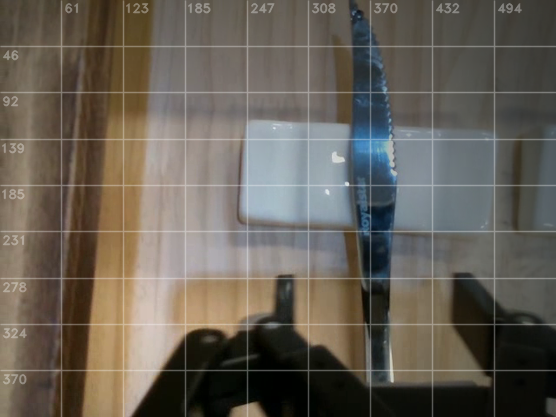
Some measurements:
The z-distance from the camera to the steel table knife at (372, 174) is two hundred sixteen millimetres.
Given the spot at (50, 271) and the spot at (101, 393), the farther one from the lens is the spot at (101, 393).
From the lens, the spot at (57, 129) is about one hundred thirty-eight millimetres away.
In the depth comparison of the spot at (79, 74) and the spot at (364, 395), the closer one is the spot at (364, 395).
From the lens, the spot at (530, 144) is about two hundred twenty-one millimetres away.
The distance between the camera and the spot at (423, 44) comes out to two hundred forty millimetres.
